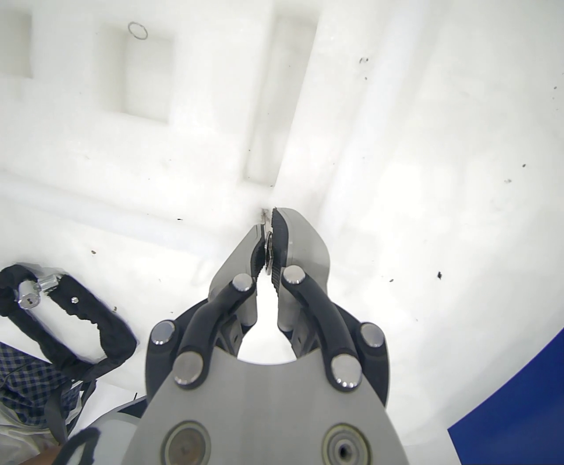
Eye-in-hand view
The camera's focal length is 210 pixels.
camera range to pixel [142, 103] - 5.2 in
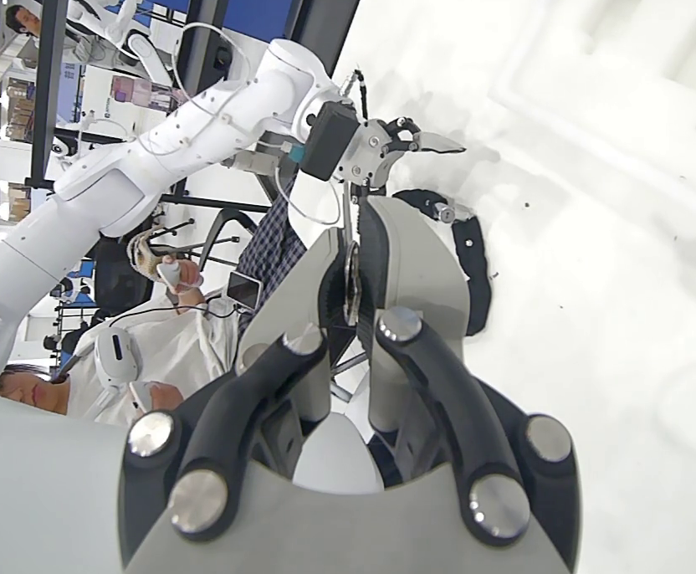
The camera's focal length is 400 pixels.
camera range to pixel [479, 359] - 17.9 in
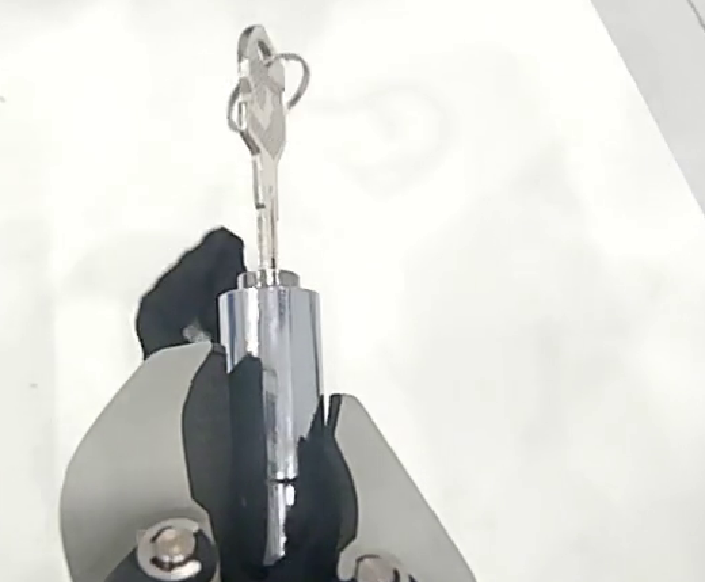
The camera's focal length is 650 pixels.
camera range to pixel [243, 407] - 4.4 in
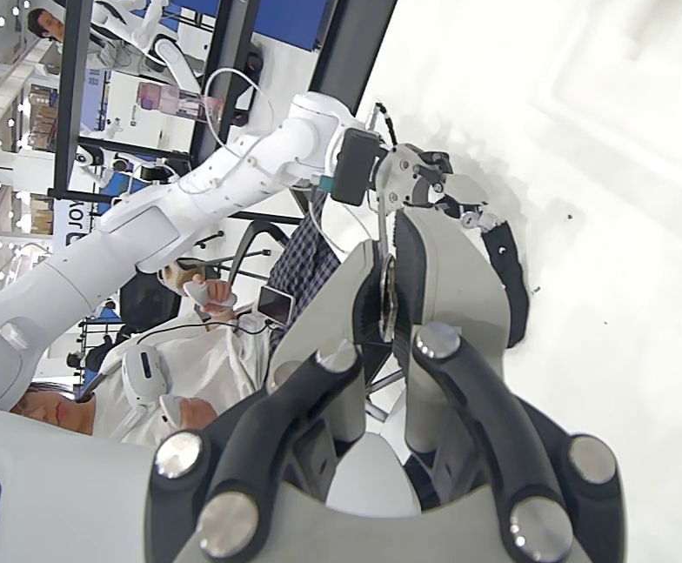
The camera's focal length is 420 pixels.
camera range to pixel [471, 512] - 2.4 in
